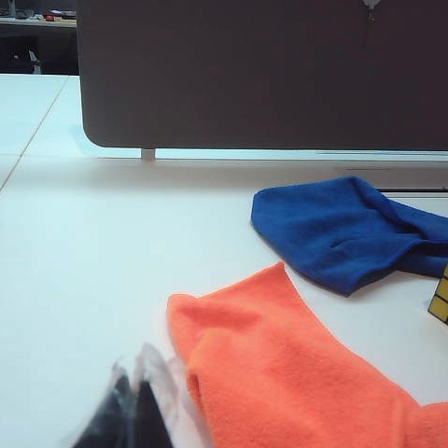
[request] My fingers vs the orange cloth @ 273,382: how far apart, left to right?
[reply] right 0.074 m
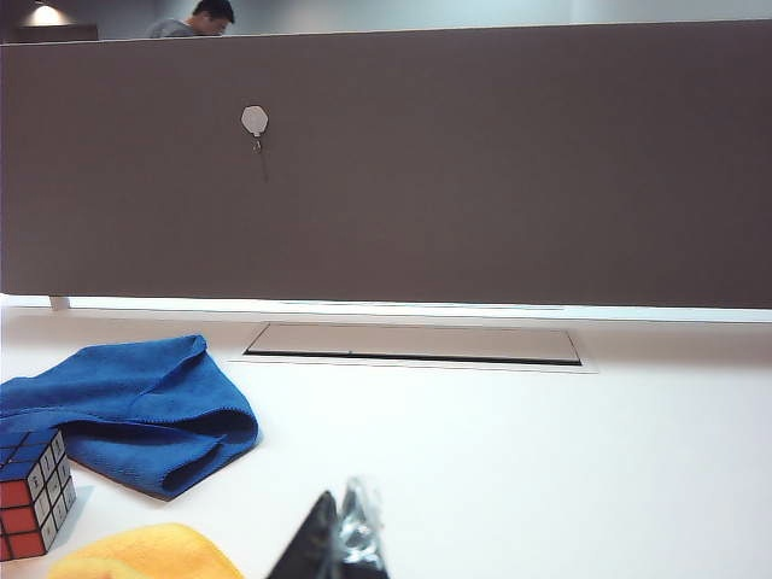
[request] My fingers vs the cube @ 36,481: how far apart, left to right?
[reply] left 0.215 m
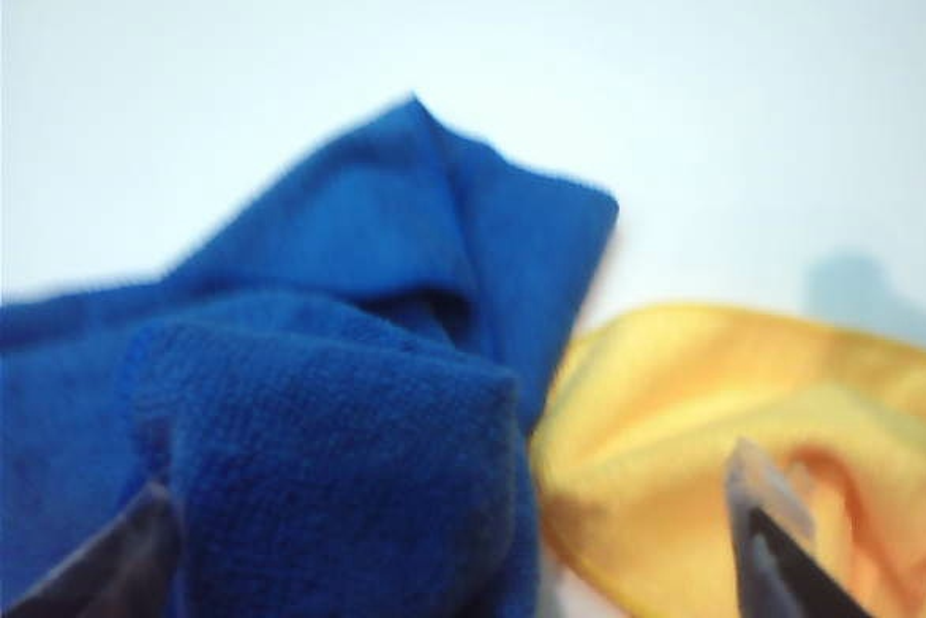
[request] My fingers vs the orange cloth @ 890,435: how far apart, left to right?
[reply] right 0.114 m
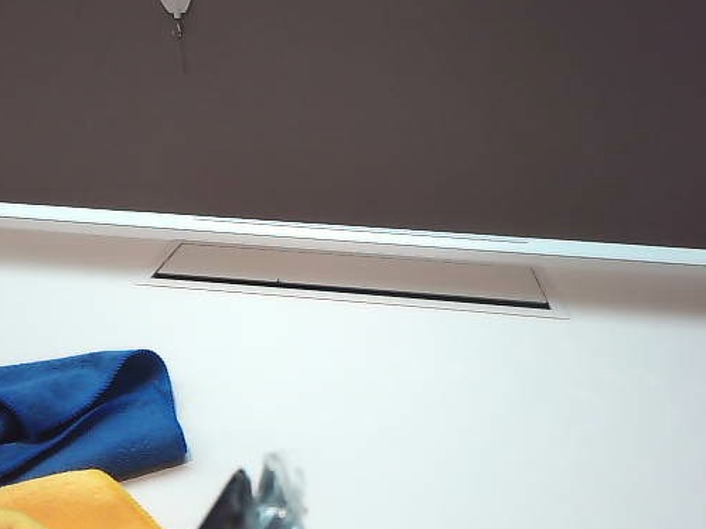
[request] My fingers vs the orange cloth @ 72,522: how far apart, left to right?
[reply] left 0.110 m
